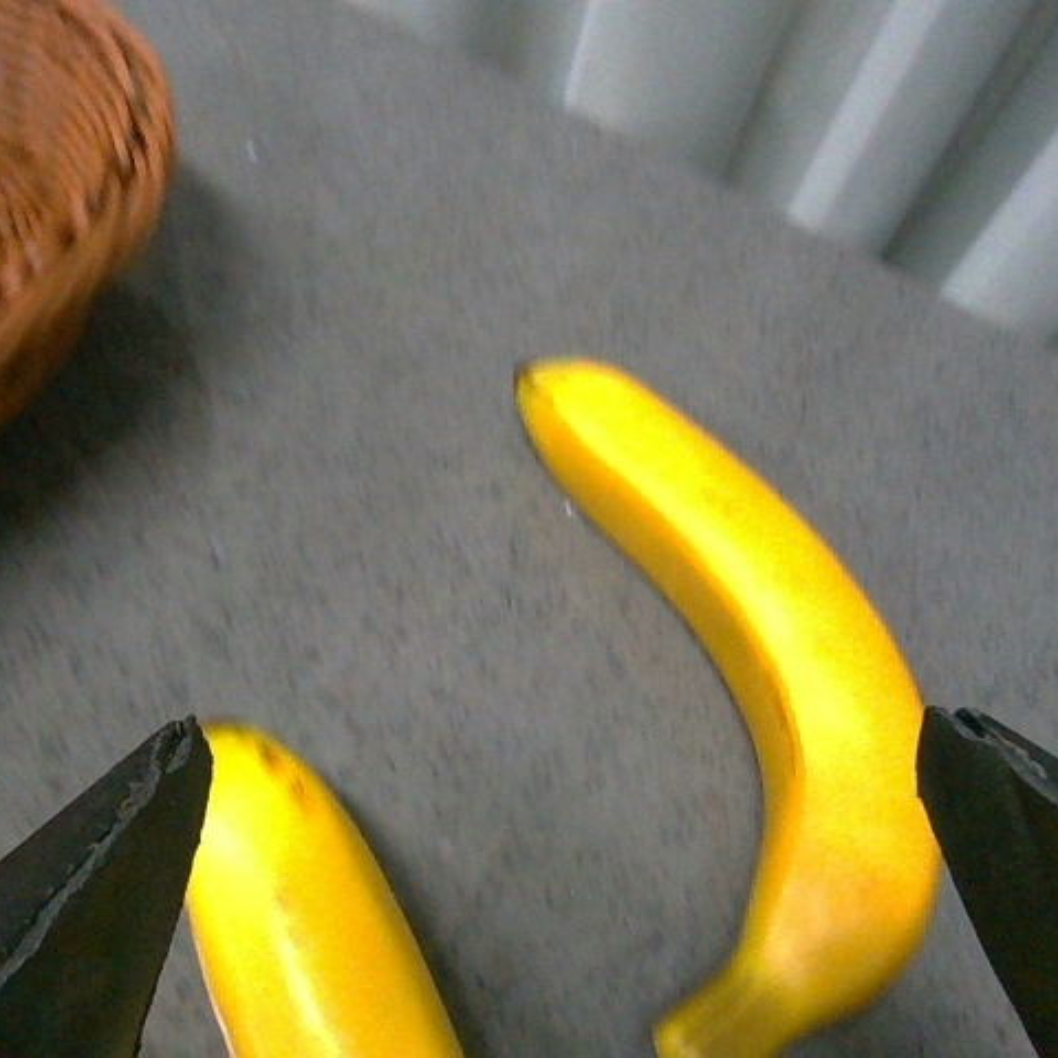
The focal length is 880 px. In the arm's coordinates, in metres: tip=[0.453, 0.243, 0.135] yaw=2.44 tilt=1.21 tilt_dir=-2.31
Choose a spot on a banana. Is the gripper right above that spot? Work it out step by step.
Banana: pixel (316, 970)
Where the gripper would land: (429, 973)
Error right in the picture ≈ -0.023 m
Error up in the picture ≈ -0.009 m
Picture right, in the arm's axes = (cos(yaw), sin(yaw)) = (cos(2.44), sin(2.44)) = (-0.764, 0.645)
Picture up, in the arm's axes = (-sin(yaw), cos(yaw)) = (-0.645, -0.764)
Move = error right * picture right + error up * picture up = -0.023 * (-0.764, 0.645) + (-0.009) * (-0.645, -0.764) = (0.023, -0.008) m
Goal = tip + move = (0.453, 0.243) + (0.023, -0.008) = (0.476, 0.235) m
Length of the move = sqrt(0.023^2 + (-0.008)^2) = 0.024 m
Lined up (within 0.02 m)? 0.024 >= 0.02, so no
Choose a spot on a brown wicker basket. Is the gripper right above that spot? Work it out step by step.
Brown wicker basket: pixel (31, 100)
Where the gripper would land: (429, 973)
Error right in the picture ≈ -0.154 m
Error up in the picture ≈ 0.259 m
Picture right, in the arm's axes = (cos(yaw), sin(yaw)) = (cos(2.44), sin(2.44)) = (-0.764, 0.645)
Picture up, in the arm's axes = (-sin(yaw), cos(yaw)) = (-0.645, -0.764)
Move = error right * picture right + error up * picture up = -0.154 * (-0.764, 0.645) + 0.259 * (-0.645, -0.764) = (-0.049, -0.297) m
Goal = tip + move = (0.453, 0.243) + (-0.049, -0.297) = (0.404, -0.054) m
Length of the move = sqrt((-0.049)^2 + (-0.297)^2) = 0.301 m
Lined up (within 0.02 m)? 0.301 >= 0.02, so no
